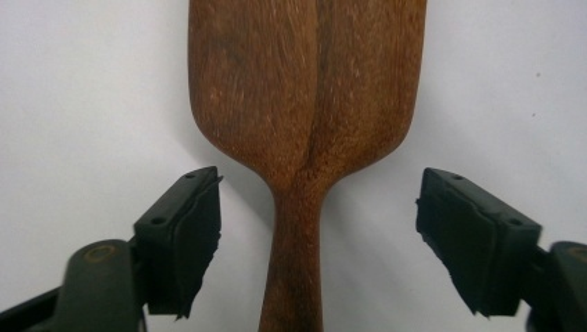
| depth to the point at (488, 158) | 0.140 m |
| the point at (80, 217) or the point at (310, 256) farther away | the point at (80, 217) |
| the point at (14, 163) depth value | 0.129 m |
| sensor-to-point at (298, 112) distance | 0.098 m |
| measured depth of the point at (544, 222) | 0.140 m |
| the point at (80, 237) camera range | 0.131 m |
